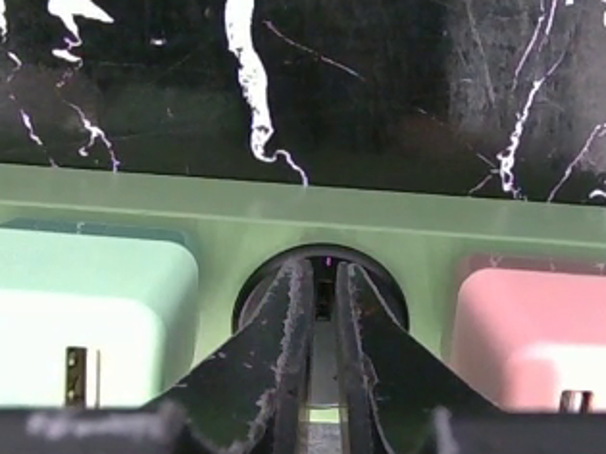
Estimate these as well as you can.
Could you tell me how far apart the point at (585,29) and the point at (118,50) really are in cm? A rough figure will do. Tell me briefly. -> Best guess: 11cm.
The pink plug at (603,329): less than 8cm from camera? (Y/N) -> N.
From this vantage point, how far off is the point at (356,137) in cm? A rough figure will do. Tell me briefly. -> 17cm or so.
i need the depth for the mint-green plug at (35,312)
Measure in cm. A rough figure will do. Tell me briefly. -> 11cm.
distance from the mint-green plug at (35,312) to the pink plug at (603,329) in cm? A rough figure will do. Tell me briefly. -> Just about 8cm.
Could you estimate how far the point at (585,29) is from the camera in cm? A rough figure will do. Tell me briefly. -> Approximately 17cm.
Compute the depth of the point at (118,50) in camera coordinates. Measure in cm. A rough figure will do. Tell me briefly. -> Somewhere near 17cm.
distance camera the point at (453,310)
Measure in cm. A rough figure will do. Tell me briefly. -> About 15cm from the camera.
